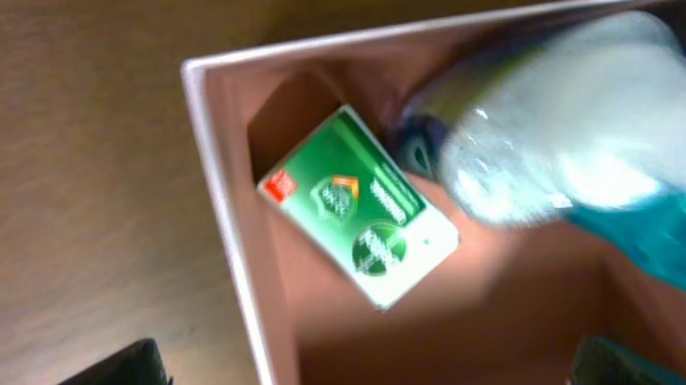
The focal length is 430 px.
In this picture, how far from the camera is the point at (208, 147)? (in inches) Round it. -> 5 in
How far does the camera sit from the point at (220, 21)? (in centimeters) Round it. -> 21 cm
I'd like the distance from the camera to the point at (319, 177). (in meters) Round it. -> 0.20 m
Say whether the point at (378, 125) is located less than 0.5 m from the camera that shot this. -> yes
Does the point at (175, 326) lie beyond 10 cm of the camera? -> yes
